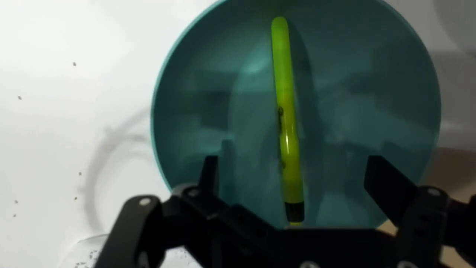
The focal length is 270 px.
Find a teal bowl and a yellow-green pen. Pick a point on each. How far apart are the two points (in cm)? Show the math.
Teal bowl: pixel (367, 99), depth ≈ 21.2 cm
Yellow-green pen: pixel (293, 192), depth ≈ 19.5 cm
Difference in the image plane ≈ 9.2 cm
Depth difference = 21.2 - 19.5 = 1.7 cm
Distance = √(difference in the image plane² + depth difference²) = √(9.2² + 1.7²) = 9.4 cm
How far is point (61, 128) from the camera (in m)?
0.228
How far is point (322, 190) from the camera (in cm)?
23.6
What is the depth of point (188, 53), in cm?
16.2
